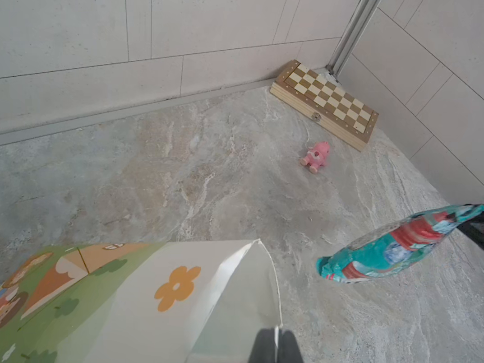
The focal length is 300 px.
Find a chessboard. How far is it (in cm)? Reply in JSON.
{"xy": [319, 97], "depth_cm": 68.8}
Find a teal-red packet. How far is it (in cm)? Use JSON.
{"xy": [394, 246], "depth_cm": 28.7}
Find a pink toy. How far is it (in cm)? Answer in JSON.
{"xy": [316, 157], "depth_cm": 58.7}
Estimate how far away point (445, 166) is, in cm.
72.5
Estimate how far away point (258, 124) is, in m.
0.614
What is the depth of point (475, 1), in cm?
58.9
